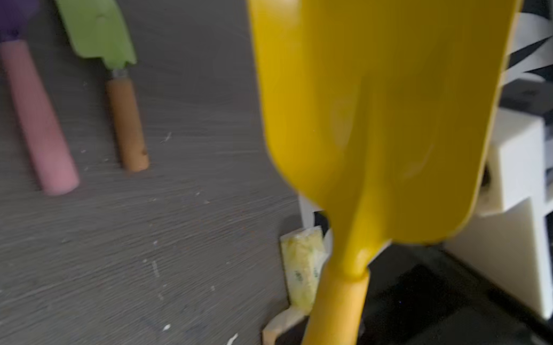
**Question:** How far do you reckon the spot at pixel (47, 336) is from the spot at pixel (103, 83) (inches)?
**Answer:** 8.5

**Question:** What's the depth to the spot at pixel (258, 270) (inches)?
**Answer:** 21.5

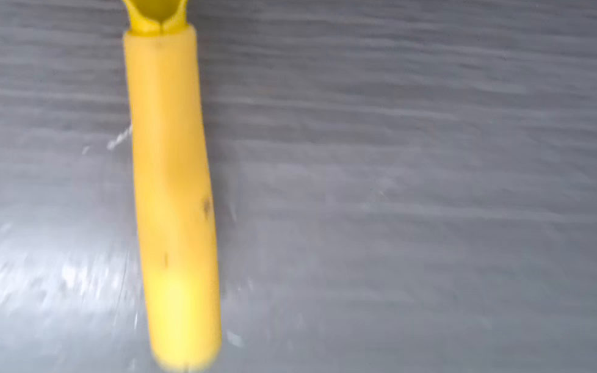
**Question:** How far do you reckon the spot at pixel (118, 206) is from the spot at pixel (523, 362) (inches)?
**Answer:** 7.4

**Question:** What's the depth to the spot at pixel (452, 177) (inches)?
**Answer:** 6.5

